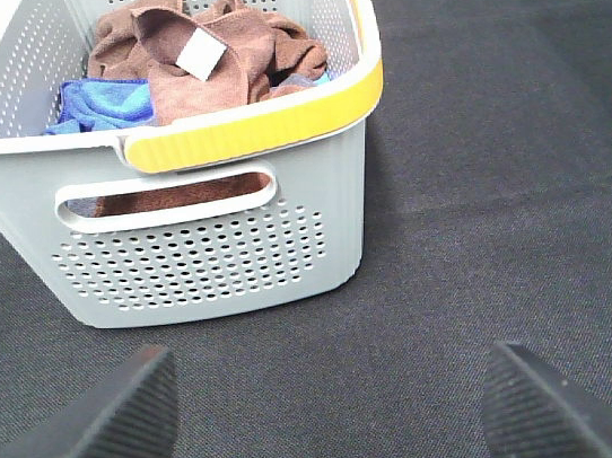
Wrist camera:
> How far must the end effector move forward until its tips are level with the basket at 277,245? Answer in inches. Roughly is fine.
9in
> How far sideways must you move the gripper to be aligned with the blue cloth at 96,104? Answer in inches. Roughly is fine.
left: 8in
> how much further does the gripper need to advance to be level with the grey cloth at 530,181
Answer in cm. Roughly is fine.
38cm
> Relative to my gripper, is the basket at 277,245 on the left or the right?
left
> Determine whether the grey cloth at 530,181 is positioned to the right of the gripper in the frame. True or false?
true
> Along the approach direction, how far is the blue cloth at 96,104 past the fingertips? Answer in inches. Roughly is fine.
15in
